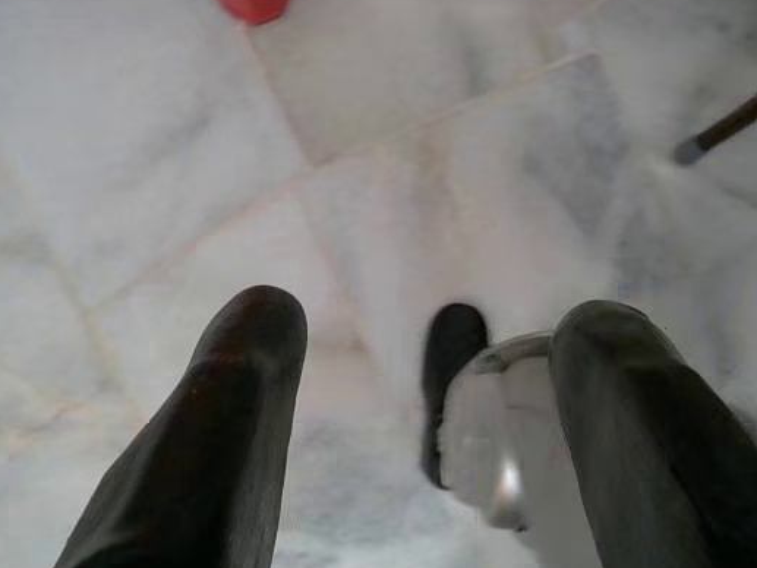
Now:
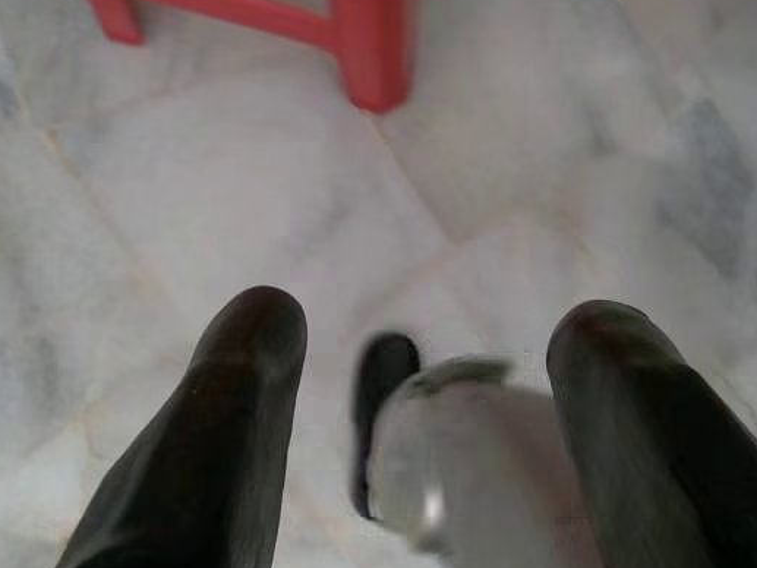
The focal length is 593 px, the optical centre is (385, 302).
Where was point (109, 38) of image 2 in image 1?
out of view
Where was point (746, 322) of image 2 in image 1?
[600, 283]
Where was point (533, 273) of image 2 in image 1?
[389, 205]
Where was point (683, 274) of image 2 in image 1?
[542, 226]
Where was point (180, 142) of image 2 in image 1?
[49, 30]
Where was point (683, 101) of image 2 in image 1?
[565, 53]
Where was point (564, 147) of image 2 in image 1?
[437, 82]
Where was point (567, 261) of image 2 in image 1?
[425, 197]
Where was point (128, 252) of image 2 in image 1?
out of view
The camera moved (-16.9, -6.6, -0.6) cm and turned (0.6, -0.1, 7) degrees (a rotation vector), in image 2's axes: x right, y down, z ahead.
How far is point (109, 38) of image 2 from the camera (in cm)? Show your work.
Match in image 1: out of view, so can't triangulate
Estimated depth ≈ 63.3 cm
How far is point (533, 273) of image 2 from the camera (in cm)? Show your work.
Match in image 1: (389, 205)
Lens distortion: small
Corrected for the turn = (389, 205) rotated by (-0.6, 0.1, -7) degrees = (379, 212)
Shift in x = 379 - 533 = -154 px
Pixels from centre = 379 - 385 = -6 px
Depth = (focal length * move right - pixels from centre * move ahead) / shift = (593 * (-16.9) - (-6) * (-0.6)) / (-154) = (-10021.7 - 3.6) / (-154) = -10025.3 / (-154) = 65.1 cm
